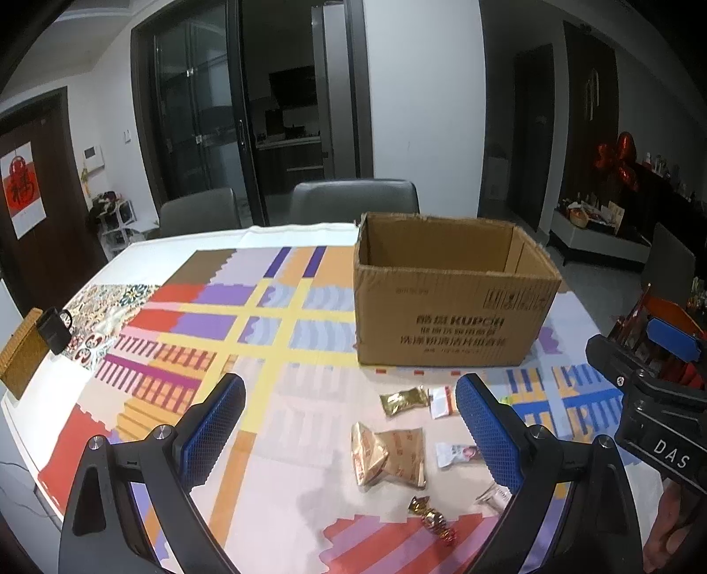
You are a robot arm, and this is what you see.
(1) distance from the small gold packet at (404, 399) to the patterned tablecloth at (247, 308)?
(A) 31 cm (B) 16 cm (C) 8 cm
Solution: (A)
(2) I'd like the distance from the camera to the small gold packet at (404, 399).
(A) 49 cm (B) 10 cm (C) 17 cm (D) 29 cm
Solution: (D)
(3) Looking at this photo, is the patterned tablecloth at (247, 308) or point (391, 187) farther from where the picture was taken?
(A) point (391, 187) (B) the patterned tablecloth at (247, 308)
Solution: (A)
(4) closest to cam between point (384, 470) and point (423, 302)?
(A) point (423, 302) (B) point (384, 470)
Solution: (B)
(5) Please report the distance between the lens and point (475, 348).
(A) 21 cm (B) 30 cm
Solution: (B)
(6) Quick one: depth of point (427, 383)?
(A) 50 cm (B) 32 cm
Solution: (B)
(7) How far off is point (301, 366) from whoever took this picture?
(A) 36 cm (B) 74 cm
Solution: (A)
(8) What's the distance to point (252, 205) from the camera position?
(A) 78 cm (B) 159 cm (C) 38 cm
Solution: (B)
